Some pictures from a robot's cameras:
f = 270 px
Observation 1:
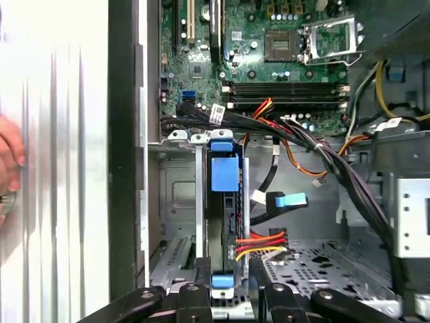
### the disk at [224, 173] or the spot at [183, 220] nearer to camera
the disk at [224, 173]

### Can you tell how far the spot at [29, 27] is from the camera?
about 0.366 m

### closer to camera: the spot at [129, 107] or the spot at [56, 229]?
the spot at [129, 107]

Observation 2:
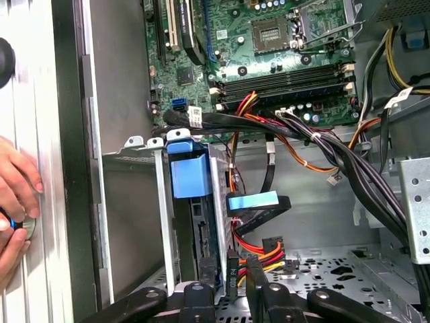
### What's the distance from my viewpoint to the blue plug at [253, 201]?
about 0.154 m

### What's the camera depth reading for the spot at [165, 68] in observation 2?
about 0.338 m

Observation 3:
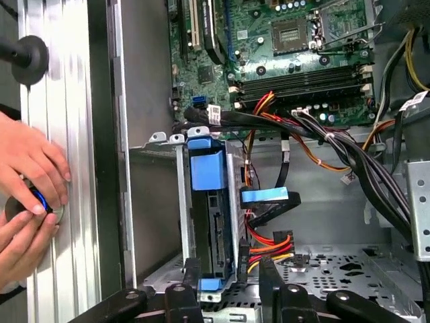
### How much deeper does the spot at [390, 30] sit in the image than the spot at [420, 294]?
about 0.085 m

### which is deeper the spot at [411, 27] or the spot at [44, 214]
the spot at [44, 214]

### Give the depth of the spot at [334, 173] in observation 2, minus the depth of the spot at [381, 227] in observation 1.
0.078 m

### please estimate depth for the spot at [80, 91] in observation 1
about 0.365 m

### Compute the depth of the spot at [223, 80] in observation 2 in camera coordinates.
about 0.325 m

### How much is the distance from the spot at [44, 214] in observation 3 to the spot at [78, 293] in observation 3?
about 0.134 m

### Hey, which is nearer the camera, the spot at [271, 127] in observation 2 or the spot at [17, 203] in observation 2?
the spot at [271, 127] in observation 2

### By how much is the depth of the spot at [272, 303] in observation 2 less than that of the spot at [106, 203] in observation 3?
0.106 m

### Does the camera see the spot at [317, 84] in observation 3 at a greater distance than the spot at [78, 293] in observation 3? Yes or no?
no

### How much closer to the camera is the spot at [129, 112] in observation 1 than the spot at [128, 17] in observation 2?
0.118 m

